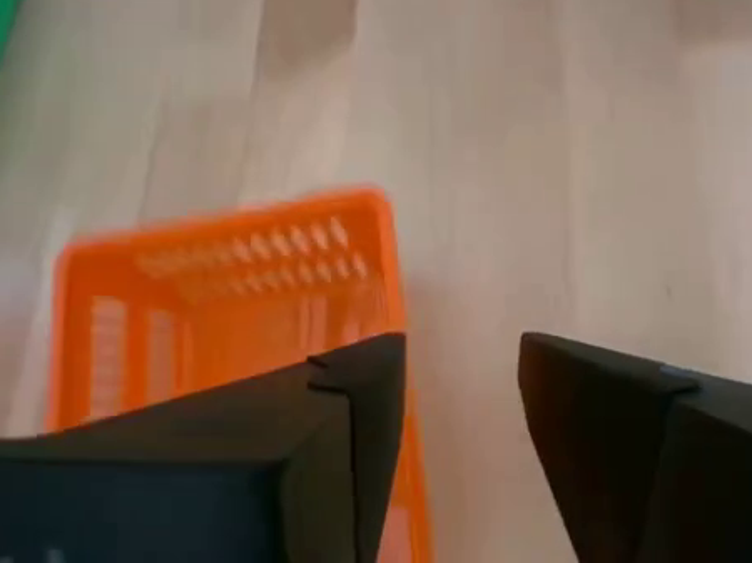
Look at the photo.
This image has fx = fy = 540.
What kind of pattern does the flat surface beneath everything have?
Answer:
Pale wood-grain planks
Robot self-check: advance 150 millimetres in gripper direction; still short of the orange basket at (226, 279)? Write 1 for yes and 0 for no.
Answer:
0
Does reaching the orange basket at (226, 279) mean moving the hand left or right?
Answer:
Left
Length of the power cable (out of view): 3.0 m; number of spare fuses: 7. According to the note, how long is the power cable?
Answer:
The power cable is 3.0 m long.
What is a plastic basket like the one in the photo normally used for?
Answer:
Holding or storing items
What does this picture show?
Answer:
A blurry close-up shows two dark gripper fingers above an orange plastic basket on a pale wood-look surface, with a bit of green in the top left corner.
